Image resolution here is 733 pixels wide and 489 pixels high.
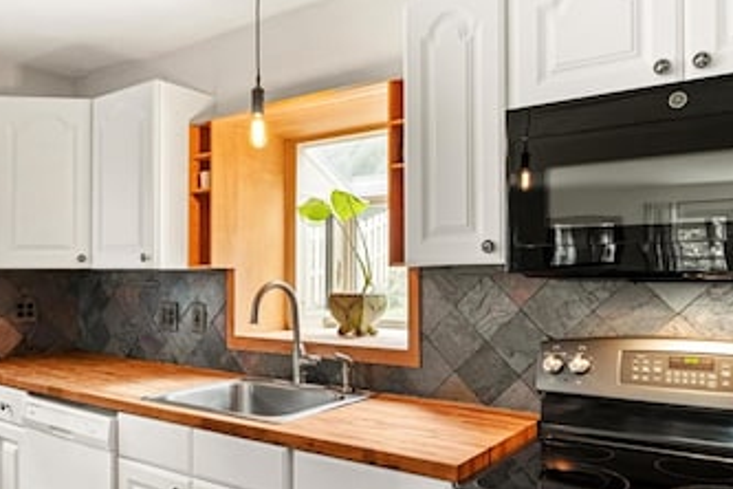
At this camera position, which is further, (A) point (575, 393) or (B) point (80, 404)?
(B) point (80, 404)

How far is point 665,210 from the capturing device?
5.04 feet

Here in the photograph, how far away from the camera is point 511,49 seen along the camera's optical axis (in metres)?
1.80

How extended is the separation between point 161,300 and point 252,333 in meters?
0.62

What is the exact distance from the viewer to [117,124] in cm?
282

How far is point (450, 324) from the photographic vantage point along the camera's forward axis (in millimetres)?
2193

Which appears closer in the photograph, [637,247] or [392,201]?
[637,247]

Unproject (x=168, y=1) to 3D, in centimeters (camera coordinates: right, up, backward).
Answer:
(-77, 94, -259)

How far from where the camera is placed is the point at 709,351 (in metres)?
1.73

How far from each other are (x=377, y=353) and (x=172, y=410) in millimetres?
732

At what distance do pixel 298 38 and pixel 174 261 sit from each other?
1005 millimetres

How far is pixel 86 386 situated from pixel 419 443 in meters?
1.34

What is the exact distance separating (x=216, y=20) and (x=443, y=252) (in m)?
1.55

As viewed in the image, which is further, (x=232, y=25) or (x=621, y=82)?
(x=232, y=25)

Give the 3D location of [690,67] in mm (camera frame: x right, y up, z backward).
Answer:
(711, 389, -1561)

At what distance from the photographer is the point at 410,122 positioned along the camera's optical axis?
6.44 feet

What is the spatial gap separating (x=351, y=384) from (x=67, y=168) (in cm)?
164

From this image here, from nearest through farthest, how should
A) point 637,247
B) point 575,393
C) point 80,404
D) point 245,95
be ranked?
point 637,247, point 575,393, point 80,404, point 245,95

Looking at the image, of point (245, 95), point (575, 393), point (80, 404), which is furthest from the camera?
point (245, 95)

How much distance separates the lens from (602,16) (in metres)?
1.67

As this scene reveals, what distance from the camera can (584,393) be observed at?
183 cm

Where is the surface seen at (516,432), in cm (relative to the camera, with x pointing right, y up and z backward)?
(39, -50, -178)

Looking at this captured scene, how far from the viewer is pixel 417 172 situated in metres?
1.95
